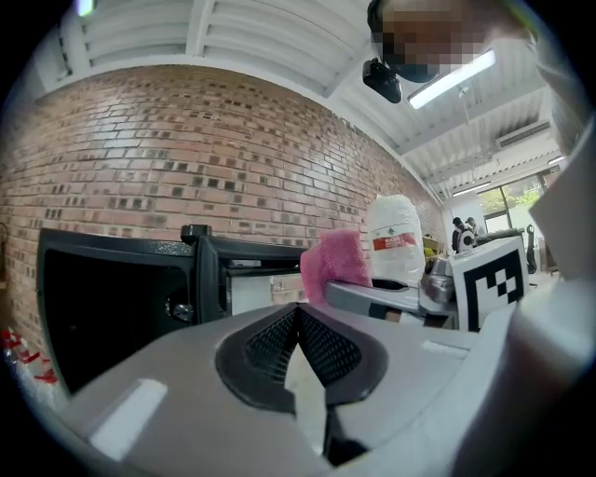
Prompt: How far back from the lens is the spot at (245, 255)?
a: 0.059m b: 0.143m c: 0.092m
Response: b

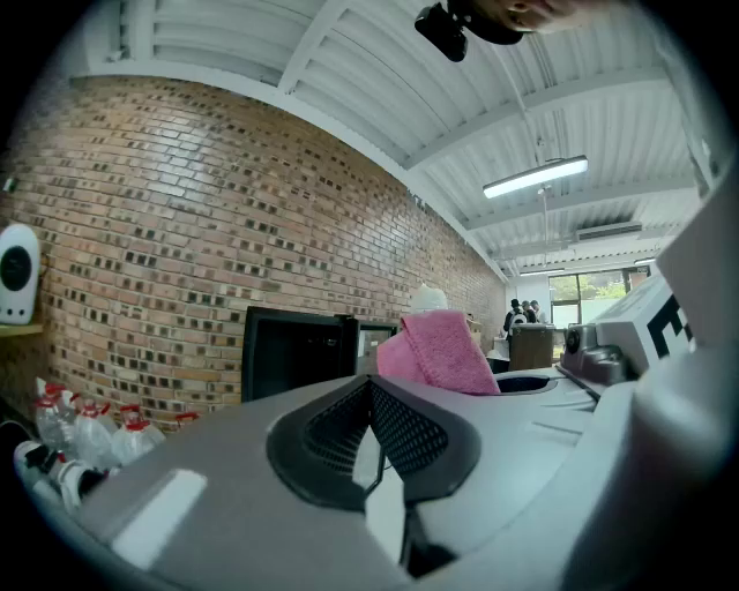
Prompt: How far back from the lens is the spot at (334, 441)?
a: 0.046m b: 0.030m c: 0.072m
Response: c

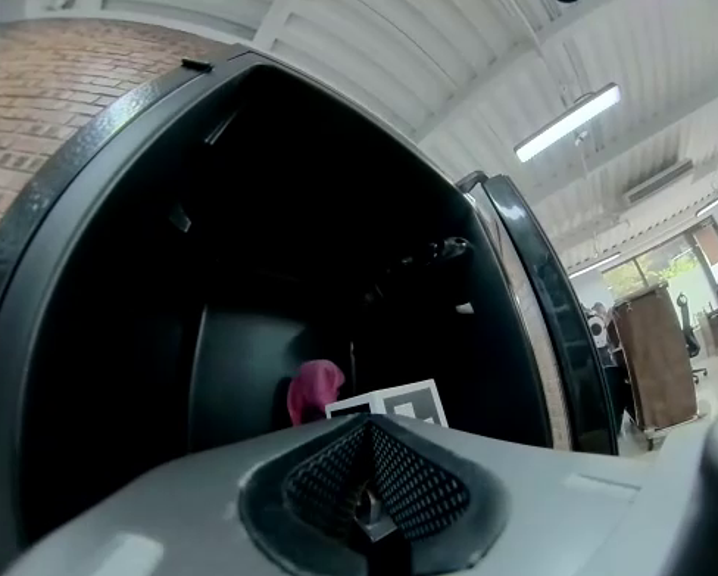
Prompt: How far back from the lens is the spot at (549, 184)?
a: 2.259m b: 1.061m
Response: a

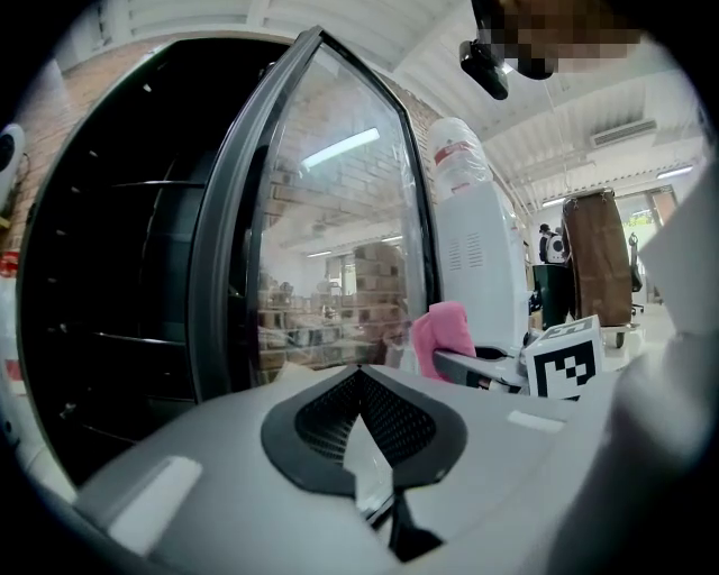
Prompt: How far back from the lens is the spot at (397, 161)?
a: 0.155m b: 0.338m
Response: b

